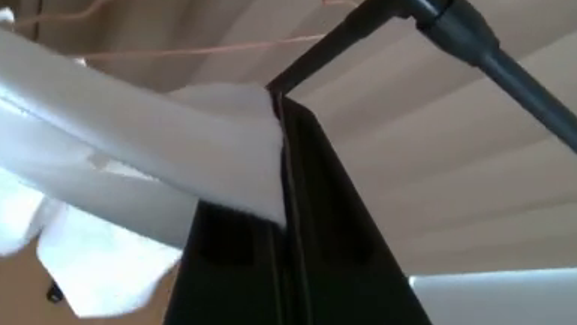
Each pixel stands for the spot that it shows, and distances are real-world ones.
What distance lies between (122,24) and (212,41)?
0.245 m

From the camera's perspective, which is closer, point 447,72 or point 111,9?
point 447,72

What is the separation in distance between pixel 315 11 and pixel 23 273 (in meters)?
0.958

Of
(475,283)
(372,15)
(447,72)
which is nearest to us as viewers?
(372,15)

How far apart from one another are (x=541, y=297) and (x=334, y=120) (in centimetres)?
69.2

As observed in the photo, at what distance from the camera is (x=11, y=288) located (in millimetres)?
1162

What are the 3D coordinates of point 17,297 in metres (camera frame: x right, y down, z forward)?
(-0.676, 0.339, 1.164)

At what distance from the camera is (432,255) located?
151.9 centimetres

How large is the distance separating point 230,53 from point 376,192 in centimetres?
54.3

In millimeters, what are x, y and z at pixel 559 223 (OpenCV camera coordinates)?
(601, 135, 1169)

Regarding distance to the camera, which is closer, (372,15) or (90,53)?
(372,15)

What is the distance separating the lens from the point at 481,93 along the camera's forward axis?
90.1 centimetres

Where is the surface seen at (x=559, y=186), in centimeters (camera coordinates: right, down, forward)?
(54.1, 4.6, 104.7)

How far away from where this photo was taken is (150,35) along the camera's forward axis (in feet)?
3.744

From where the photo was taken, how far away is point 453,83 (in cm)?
90.9

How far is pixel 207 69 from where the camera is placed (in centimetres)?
116.9

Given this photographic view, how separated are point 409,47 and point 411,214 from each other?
0.607m

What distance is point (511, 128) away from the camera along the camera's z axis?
37.54 inches

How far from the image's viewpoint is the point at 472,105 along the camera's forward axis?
939mm

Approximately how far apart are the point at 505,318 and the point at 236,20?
3.353 ft

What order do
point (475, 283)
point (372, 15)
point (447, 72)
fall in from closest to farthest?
point (372, 15) → point (447, 72) → point (475, 283)

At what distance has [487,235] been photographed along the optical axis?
1.326m

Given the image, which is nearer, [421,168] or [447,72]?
[447,72]
